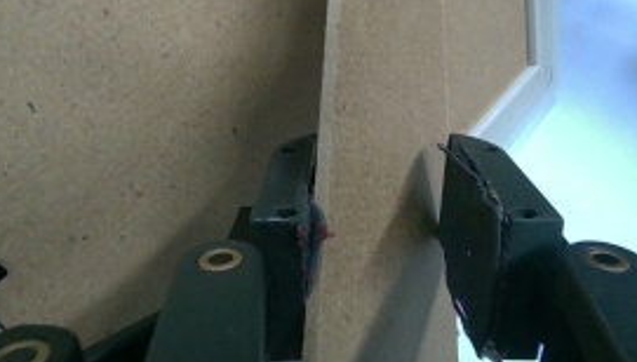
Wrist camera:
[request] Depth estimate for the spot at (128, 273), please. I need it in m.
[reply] 0.122 m
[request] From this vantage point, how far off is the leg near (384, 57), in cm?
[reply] 9.9 cm
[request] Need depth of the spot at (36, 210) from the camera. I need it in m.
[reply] 0.115 m
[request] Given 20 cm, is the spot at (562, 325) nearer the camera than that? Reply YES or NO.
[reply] YES
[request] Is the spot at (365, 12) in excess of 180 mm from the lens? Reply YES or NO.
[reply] NO
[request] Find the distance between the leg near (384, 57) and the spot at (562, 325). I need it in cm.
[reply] 5.7 cm
